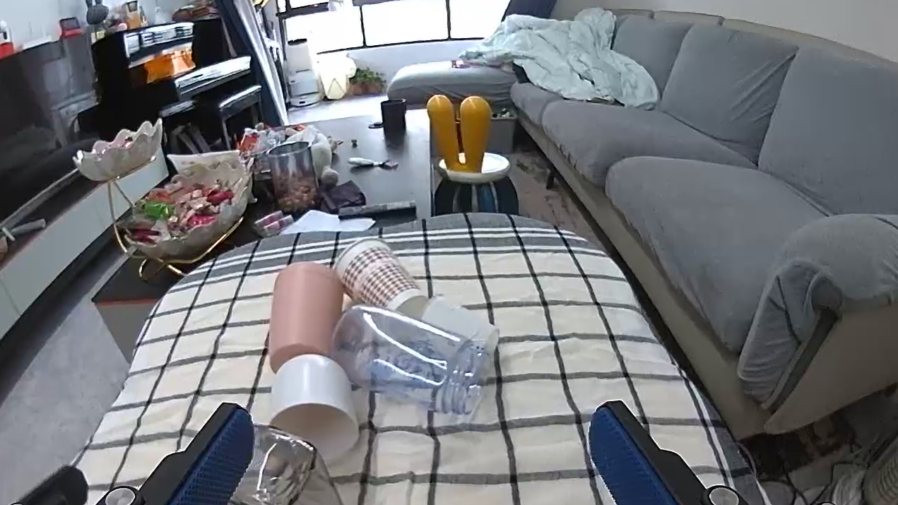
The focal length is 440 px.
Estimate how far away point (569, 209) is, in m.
1.724
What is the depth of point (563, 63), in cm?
199.8
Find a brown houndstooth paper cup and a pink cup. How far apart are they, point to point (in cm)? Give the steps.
Brown houndstooth paper cup: pixel (369, 270), depth: about 43.1 cm
Pink cup: pixel (306, 289), depth: about 40.3 cm
Offset across the image: about 6.0 cm
Depth offset = 43.1 - 40.3 = 2.8 cm
Distance = sqrt(offset across the image^2 + depth offset^2) = sqrt(6.0^2 + 2.8^2) = 6.6 cm
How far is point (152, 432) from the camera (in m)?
0.340
